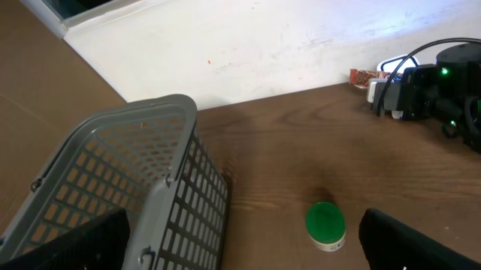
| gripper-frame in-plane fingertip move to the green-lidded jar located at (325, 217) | right: 14.2 centimetres, down: 23.8 centimetres |
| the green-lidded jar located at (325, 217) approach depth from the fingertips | 24.1 centimetres |
